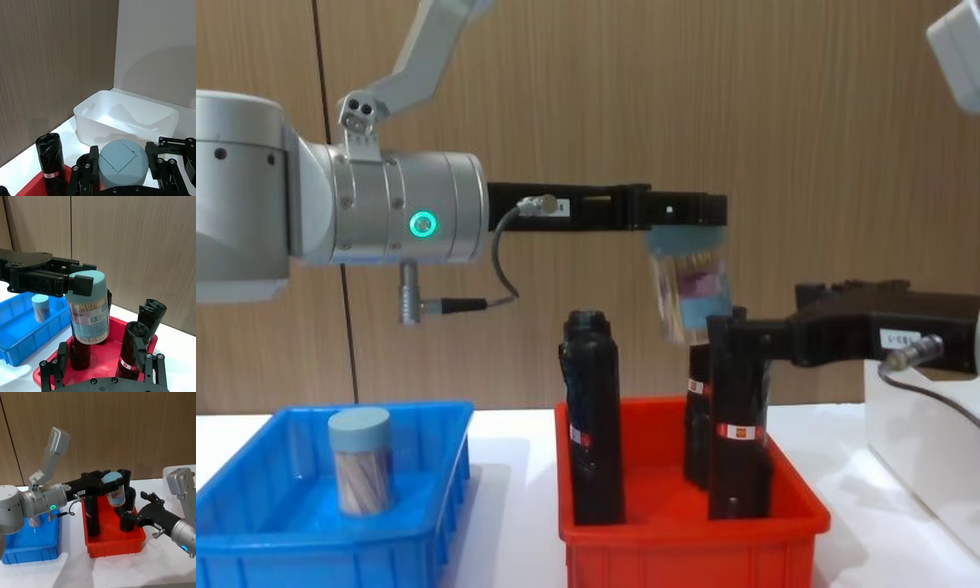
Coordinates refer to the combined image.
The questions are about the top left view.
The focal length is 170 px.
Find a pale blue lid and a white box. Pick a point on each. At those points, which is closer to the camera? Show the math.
Pale blue lid: pixel (122, 163), depth ≈ 16.5 cm
White box: pixel (123, 119), depth ≈ 65.9 cm
Compare the depths: 16.5 < 65.9
Closer to the camera: pale blue lid
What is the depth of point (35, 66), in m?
0.473
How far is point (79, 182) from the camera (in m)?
0.148
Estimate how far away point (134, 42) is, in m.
0.800
